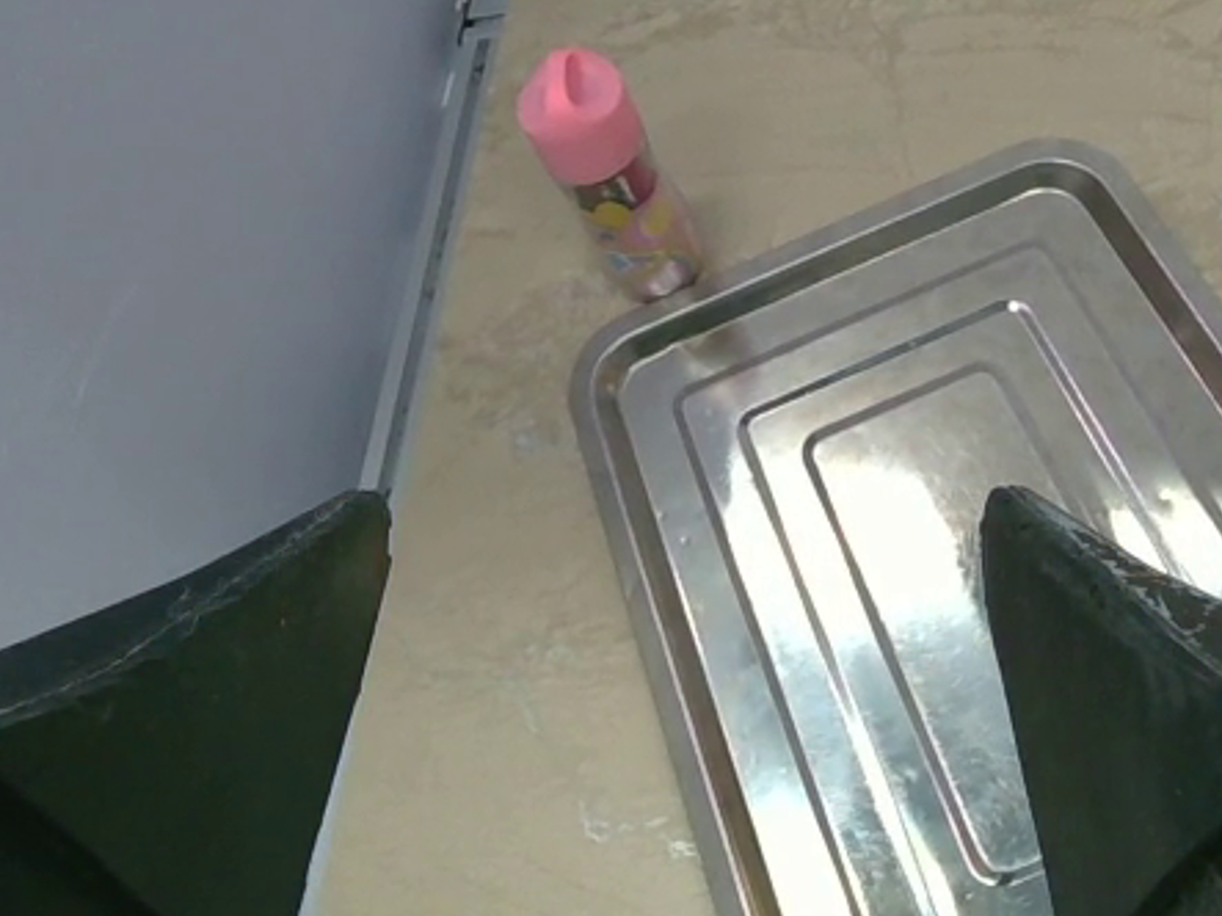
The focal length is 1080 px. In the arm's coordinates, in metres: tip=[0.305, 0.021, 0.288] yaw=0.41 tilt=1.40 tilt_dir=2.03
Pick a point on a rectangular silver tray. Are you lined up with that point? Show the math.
Rectangular silver tray: at (804, 426)
Going straight down, the gripper lands at: (904, 806)
Gap right in the image ≈ -0.029 m
Gap up in the image ≈ 0.148 m
Image right, in the arm's axes = (cos(yaw), sin(yaw)) = (cos(0.41), sin(0.41)) = (0.917, 0.399)
Image up, in the arm's axes = (-sin(yaw), cos(yaw)) = (-0.399, 0.917)
Move = gap right · image right + gap up · image up = -0.029 · (0.917, 0.399) + 0.148 · (-0.399, 0.917) = (-0.086, 0.124) m
Goal = tip + move = (0.305, 0.021) + (-0.086, 0.124) = (0.219, 0.145) m
Distance to move = √((-0.086)² + 0.124²) = 0.151 m
Lined up (within 0.02 m)? 0.151 ≥ 0.02, so no
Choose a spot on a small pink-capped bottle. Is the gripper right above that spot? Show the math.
Small pink-capped bottle: at (577, 114)
Going straight down, the gripper lands at: (904, 806)
Gap right in the image ≈ -0.084 m
Gap up in the image ≈ 0.218 m
Image right, in the arm's axes = (cos(yaw), sin(yaw)) = (cos(0.41), sin(0.41)) = (0.917, 0.399)
Image up, in the arm's axes = (-sin(yaw), cos(yaw)) = (-0.399, 0.917)
Move = gap right · image right + gap up · image up = -0.084 · (0.917, 0.399) + 0.218 · (-0.399, 0.917) = (-0.164, 0.166) m
Goal = tip + move = (0.305, 0.021) + (-0.164, 0.166) = (0.141, 0.187) m
Distance to move = √((-0.164)² + 0.166²) = 0.233 m
Lined up (within 0.02 m)? 0.233 ≥ 0.02, so no
